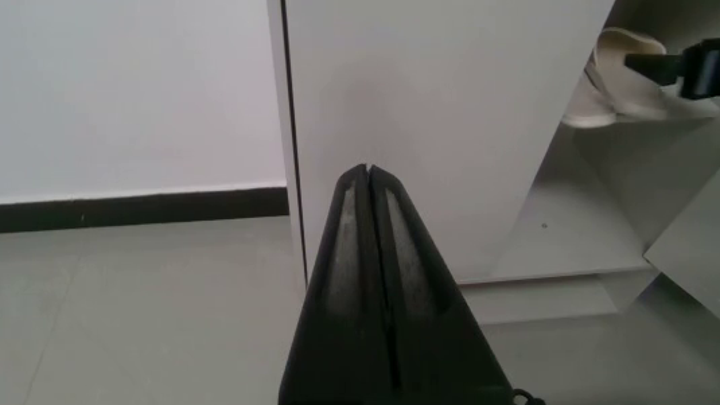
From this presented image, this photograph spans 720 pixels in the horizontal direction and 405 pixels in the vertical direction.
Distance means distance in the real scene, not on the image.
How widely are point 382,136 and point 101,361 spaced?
1.536 ft

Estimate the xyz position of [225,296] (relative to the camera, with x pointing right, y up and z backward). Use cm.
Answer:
(-18.7, -12.9, -59.4)

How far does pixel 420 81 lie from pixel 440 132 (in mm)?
50

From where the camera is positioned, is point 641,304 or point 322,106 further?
point 641,304

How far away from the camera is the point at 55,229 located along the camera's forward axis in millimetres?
621

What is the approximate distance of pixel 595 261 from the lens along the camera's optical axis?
1.744ft

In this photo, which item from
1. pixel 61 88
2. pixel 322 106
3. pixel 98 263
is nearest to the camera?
pixel 322 106

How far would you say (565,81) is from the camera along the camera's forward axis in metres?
0.317

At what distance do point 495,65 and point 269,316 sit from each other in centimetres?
43.0

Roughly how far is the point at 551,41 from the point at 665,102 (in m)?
0.206

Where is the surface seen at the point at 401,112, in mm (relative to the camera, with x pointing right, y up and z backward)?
(29, 64, -316)

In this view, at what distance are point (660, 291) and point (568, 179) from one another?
0.754 ft

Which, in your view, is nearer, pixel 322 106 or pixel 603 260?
pixel 322 106

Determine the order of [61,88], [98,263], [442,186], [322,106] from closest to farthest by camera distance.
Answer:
[322,106] → [442,186] → [61,88] → [98,263]

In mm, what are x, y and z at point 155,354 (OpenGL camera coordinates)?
(-261, -193, -540)

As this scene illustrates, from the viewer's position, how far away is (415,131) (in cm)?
33.0

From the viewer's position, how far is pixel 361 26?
0.868 feet

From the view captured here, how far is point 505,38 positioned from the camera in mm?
286

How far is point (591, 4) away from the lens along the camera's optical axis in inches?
10.93

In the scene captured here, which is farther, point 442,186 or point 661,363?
point 661,363

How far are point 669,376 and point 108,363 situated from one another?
71.2 centimetres

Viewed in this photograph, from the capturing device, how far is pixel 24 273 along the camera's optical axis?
1.933 feet

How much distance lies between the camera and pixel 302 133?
31.5 centimetres
